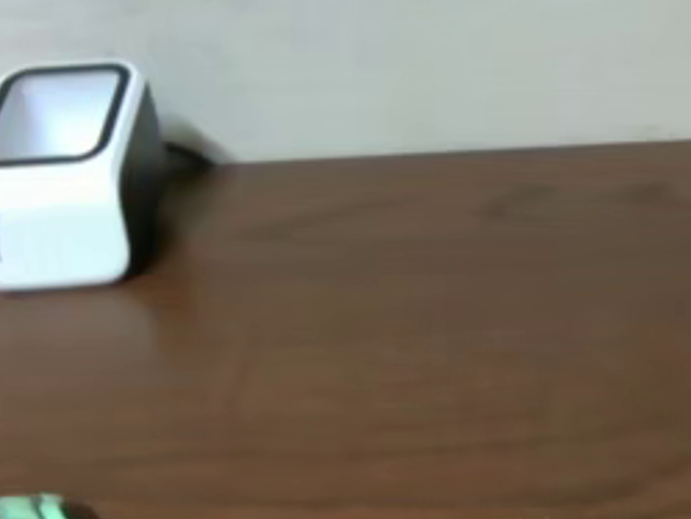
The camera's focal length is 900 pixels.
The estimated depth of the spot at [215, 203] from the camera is 57.4 centimeters.
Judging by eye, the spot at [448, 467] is 33.9 centimeters from the camera.
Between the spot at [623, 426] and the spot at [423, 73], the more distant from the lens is the spot at [423, 73].
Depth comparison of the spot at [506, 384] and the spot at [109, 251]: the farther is the spot at [109, 251].
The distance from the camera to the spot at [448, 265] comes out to 46.9 centimeters.
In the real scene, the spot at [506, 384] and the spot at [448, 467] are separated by 5.4 centimeters, point to point.
